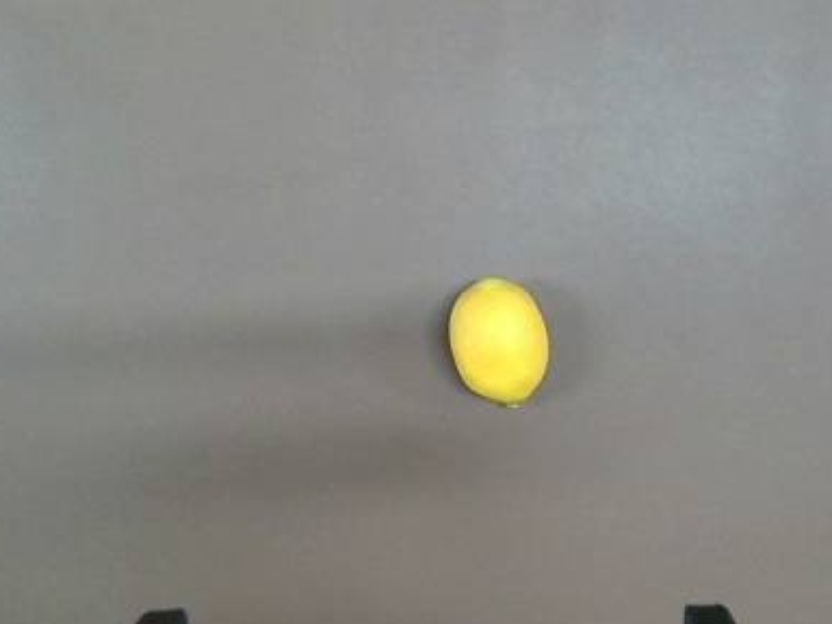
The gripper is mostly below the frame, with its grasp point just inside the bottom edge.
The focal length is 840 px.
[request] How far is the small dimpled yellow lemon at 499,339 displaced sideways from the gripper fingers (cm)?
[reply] Just about 1.7 cm to the right.
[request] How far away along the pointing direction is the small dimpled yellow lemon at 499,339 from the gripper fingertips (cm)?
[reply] Something like 38.6 cm.
